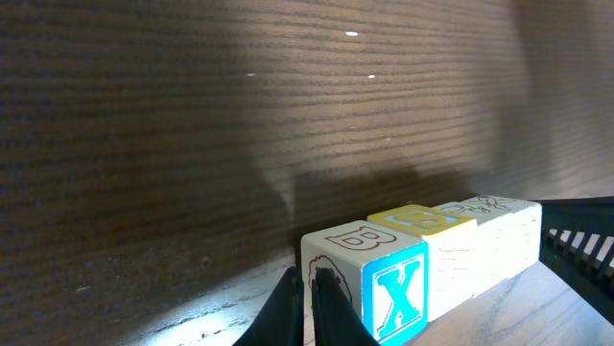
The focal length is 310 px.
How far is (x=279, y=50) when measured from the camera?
0.10 meters

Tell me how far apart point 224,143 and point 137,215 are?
1.22 inches

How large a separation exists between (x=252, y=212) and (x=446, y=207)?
0.09 meters

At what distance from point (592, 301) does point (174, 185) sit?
0.617 feet

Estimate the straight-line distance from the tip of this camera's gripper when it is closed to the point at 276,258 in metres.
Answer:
0.02

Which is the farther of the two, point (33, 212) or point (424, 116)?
point (424, 116)

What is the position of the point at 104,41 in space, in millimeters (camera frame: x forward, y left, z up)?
(76, 51, 33)

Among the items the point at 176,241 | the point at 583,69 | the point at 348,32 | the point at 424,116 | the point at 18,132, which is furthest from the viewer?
the point at 583,69

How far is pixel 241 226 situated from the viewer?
10.0 cm

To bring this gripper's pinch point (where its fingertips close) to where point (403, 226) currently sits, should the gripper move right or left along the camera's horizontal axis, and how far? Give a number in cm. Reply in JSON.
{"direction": "right", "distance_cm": 3.4}

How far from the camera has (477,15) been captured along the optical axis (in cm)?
15.7

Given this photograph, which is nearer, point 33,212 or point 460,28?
point 33,212

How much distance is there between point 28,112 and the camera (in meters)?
0.07

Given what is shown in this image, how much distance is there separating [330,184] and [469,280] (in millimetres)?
62

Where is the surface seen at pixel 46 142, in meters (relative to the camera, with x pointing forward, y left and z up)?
(0.072, 0.062, 0.007)

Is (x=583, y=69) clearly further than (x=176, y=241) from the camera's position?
Yes

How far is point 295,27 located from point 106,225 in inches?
3.23

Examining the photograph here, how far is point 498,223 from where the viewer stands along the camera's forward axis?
122mm

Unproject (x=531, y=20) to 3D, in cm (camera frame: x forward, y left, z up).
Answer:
(18.6, -13.5, 9.2)

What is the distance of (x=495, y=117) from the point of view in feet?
0.57

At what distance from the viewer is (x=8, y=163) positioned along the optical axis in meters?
0.07

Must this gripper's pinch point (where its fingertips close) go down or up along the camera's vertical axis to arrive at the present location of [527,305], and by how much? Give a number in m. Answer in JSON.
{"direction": "down", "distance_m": 0.061}

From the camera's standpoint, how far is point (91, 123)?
7.7 centimetres

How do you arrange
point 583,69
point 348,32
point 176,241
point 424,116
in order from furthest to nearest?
point 583,69 → point 424,116 → point 348,32 → point 176,241

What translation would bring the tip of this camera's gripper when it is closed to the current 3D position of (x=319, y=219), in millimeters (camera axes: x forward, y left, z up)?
(21, -5, 17)

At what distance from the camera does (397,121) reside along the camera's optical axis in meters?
0.13

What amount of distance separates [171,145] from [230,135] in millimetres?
17
